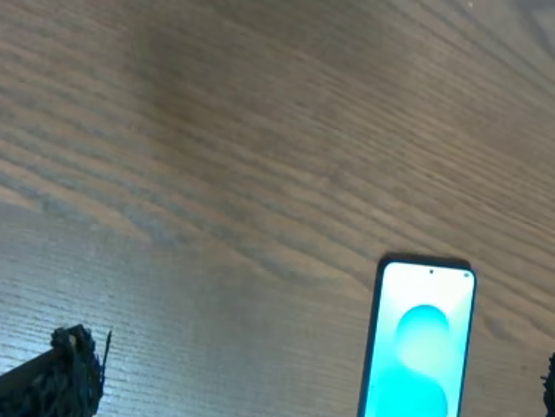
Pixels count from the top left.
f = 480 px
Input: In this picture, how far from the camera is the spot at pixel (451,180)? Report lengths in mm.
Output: Approx. 330 mm
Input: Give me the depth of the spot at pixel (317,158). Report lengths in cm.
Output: Approx. 30.5 cm
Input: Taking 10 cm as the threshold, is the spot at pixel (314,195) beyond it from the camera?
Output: Yes
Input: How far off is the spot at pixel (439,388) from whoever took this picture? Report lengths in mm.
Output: Approx. 318 mm
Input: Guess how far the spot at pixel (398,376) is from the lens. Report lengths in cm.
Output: Approx. 31.1 cm
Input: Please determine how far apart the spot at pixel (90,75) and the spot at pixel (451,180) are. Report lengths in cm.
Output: Approx. 23.9 cm
